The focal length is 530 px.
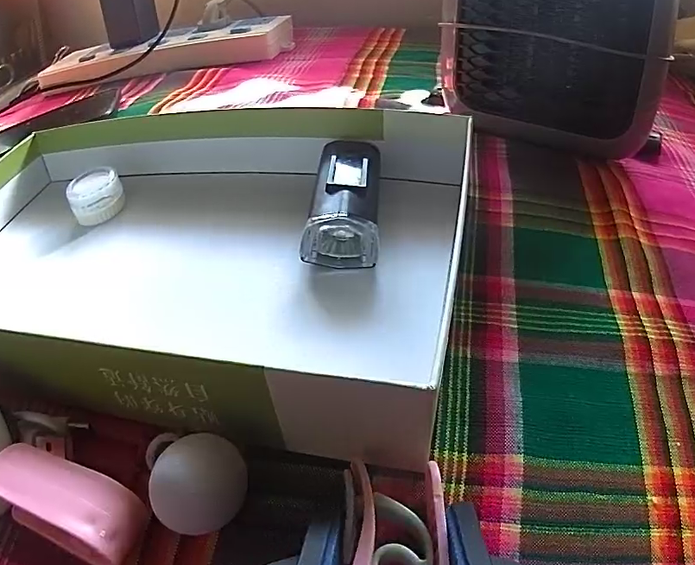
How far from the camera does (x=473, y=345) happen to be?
165mm

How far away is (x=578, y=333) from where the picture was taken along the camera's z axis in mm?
167

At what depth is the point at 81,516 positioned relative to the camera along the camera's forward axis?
0.343 feet

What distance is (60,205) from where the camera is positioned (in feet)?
0.849

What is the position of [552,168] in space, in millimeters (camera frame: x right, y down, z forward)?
(102, -61, 253)

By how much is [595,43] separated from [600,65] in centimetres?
1.1

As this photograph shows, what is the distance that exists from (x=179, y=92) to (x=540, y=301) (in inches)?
12.59

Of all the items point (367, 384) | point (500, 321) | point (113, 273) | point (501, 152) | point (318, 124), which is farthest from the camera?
point (501, 152)

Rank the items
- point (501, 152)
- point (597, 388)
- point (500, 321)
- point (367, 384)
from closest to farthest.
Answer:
point (367, 384) → point (597, 388) → point (500, 321) → point (501, 152)

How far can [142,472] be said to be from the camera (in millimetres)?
136

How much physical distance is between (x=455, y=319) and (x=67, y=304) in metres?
0.151

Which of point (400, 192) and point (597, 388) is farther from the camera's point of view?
point (400, 192)

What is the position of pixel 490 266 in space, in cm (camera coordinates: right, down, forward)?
(5.3, -0.7, 19.5)

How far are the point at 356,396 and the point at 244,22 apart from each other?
446mm

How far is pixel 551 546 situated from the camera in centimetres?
11.2

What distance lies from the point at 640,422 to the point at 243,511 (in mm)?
117

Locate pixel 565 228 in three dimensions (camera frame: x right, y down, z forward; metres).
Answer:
(0.092, -0.026, 0.214)

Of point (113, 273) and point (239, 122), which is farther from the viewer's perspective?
point (239, 122)

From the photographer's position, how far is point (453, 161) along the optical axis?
0.745 feet

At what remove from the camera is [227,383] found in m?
0.121

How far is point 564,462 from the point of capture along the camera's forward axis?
0.427 feet

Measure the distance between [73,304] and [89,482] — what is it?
10.3 centimetres

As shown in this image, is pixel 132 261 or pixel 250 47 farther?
pixel 250 47
